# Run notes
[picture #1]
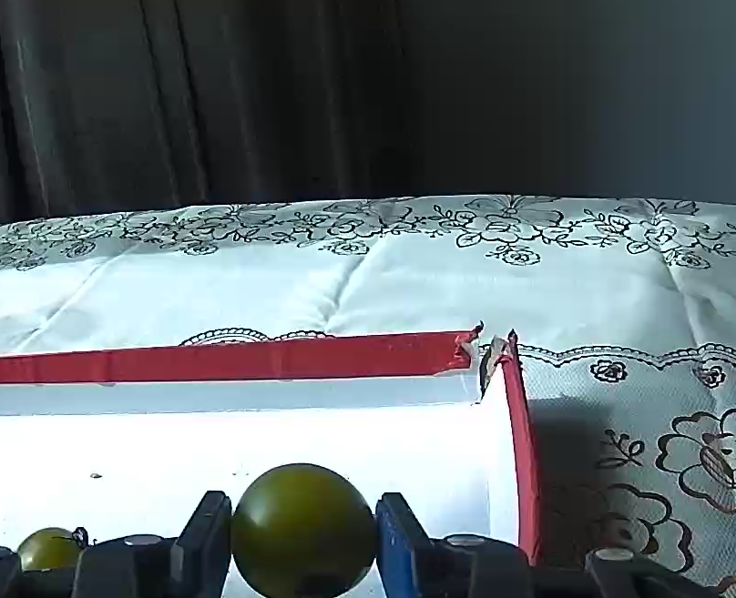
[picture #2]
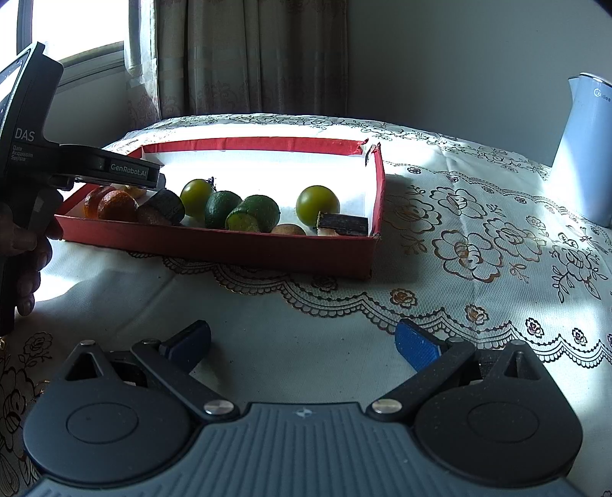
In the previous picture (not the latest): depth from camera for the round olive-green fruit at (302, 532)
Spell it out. Twelve centimetres.
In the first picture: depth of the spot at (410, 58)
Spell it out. One hundred twenty-two centimetres.
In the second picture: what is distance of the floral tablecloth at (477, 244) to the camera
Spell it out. Twenty-two centimetres.
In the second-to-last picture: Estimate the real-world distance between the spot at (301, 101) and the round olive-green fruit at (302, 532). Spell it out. One hundred nine centimetres.
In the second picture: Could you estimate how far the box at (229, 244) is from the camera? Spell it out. Eighteen centimetres.
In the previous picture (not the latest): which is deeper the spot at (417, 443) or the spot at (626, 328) The spot at (626, 328).
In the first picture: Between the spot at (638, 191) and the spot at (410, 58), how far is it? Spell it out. Forty-eight centimetres.
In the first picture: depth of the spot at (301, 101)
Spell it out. One hundred thirteen centimetres.
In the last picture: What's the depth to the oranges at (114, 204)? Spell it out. Twenty centimetres.
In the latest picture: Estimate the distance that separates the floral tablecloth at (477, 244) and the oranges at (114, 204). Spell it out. Thirty-one centimetres.
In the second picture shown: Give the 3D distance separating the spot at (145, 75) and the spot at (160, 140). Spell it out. Thirty-six centimetres.
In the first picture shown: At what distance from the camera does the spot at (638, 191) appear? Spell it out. One hundred eight centimetres.
